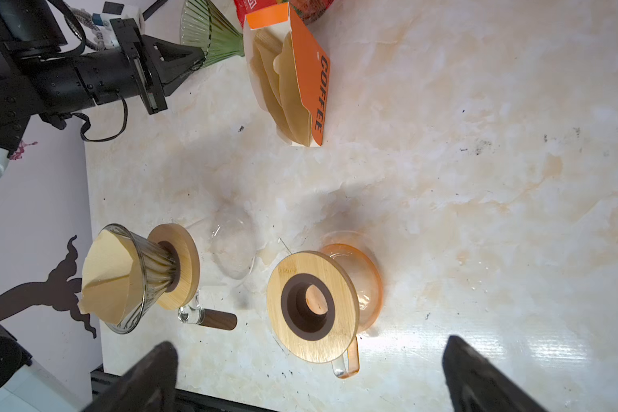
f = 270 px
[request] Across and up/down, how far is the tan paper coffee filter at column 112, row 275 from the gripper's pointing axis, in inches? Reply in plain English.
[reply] To center the tan paper coffee filter at column 112, row 275 on the tool axis, the gripper moves 9.0in to the left and 5.2in down.
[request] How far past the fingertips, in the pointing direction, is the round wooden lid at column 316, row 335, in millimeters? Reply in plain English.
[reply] Along the gripper's pointing direction, the round wooden lid at column 316, row 335 lies ahead of the fingertips by 114mm.
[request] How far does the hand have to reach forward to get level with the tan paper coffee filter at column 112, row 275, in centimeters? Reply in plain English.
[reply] The gripper's remaining advance to be level with the tan paper coffee filter at column 112, row 275 is 18.7cm.
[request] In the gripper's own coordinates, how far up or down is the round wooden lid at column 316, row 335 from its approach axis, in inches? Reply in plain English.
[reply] For the arm to point straight at the round wooden lid at column 316, row 335, its up/down shift in the end effector's frame is 5.5in down.
